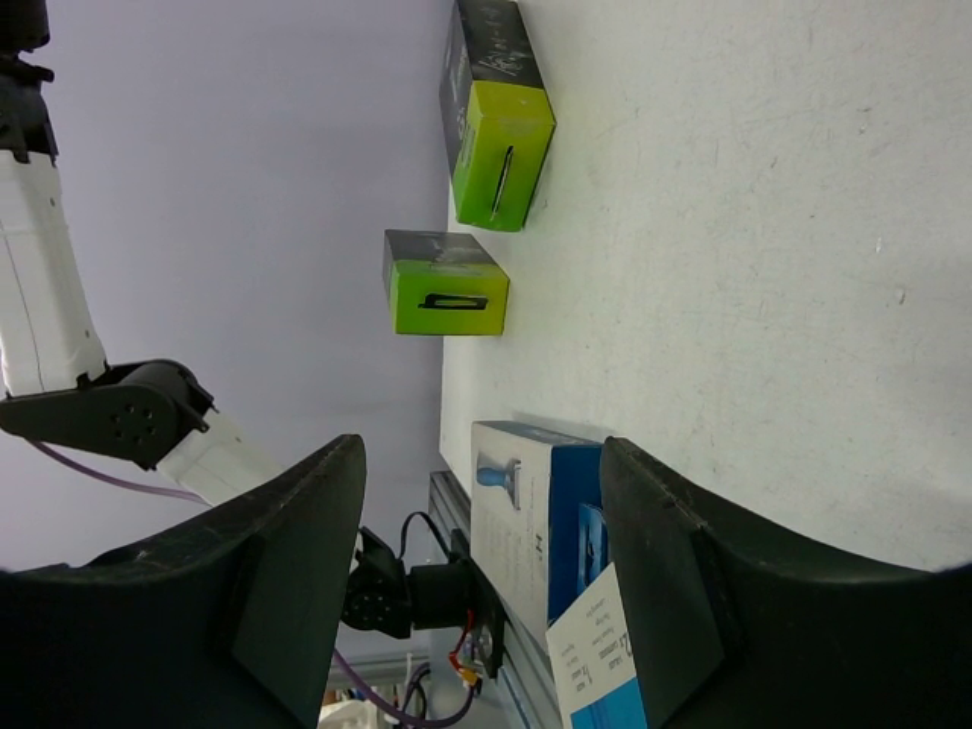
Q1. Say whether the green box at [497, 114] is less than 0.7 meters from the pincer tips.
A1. yes

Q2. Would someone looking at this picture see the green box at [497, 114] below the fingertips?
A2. no

